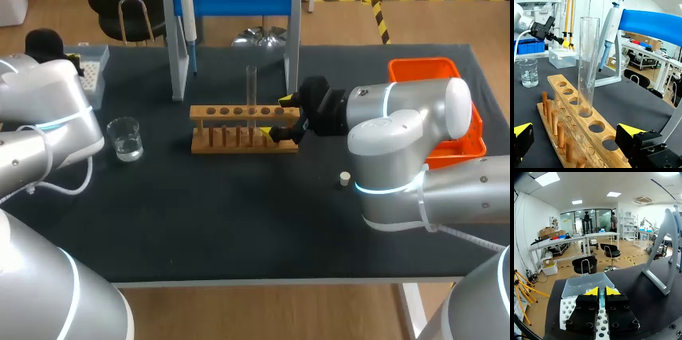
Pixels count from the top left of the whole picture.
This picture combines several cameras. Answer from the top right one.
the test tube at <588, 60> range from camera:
0.121 m
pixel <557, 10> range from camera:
1.655 m
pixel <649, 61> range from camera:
3.281 m
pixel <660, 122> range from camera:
0.287 m
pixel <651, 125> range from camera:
0.275 m
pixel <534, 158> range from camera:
0.149 m
